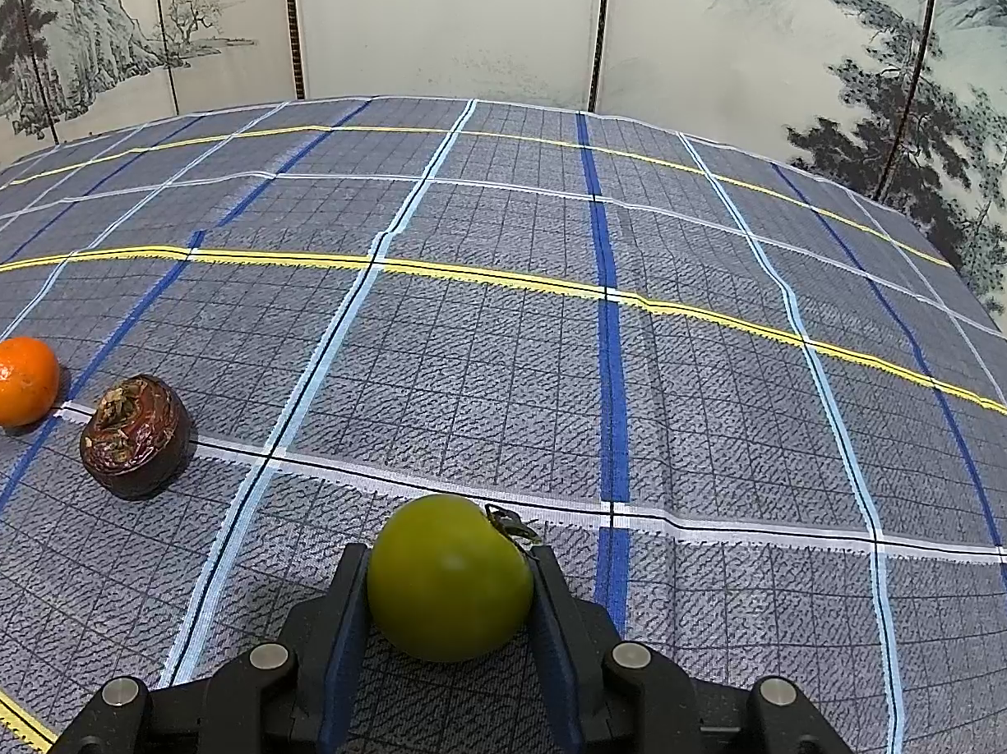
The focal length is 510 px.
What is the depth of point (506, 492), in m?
0.142
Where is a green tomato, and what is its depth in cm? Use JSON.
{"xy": [450, 577], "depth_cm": 9.3}
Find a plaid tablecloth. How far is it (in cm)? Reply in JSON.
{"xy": [696, 384], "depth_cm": 17.0}
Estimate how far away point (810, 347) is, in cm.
18.8
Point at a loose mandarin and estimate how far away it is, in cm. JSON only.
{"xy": [16, 380], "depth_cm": 14.2}
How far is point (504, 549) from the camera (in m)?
0.098
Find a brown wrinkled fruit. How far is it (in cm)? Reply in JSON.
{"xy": [135, 435], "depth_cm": 13.1}
